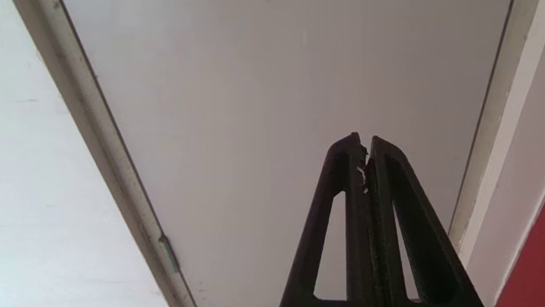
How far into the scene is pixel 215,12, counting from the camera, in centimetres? 58.7
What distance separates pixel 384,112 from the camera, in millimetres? 676
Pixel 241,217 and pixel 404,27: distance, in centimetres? 43.0
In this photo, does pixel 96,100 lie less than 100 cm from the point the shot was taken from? Yes
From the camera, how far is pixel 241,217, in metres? 0.855
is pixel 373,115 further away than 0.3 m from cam Yes
